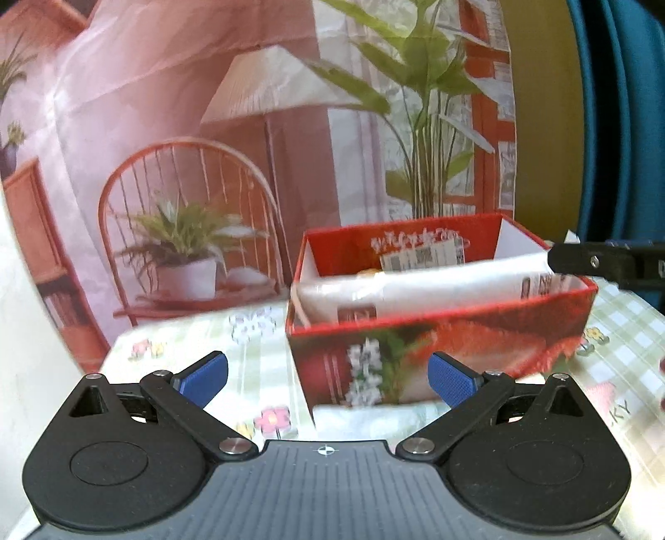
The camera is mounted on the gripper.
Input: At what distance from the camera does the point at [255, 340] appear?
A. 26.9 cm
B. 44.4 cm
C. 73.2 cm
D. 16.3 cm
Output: B
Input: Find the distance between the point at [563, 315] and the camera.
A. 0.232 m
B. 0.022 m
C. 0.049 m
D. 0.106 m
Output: A
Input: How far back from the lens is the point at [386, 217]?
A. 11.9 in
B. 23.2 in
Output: B
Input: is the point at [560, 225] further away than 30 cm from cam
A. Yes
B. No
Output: A
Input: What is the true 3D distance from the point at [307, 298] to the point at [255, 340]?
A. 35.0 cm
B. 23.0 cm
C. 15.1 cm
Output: B
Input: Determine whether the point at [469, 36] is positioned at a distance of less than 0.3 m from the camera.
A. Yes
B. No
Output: B
